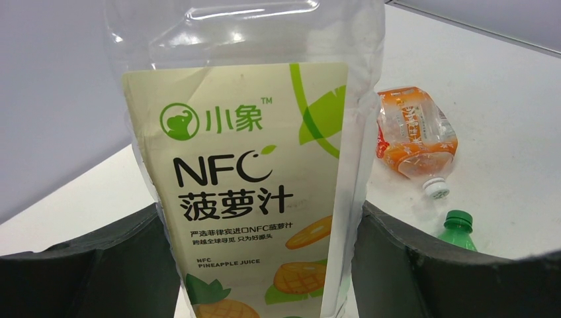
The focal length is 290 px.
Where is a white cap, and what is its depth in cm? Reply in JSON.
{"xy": [435, 187], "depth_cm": 39.3}
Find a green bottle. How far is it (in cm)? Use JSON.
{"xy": [458, 222], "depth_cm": 36.5}
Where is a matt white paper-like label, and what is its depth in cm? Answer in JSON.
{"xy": [238, 125], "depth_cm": 7.3}
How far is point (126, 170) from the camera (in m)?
0.595
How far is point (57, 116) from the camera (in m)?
0.519
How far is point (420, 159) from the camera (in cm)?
41.5
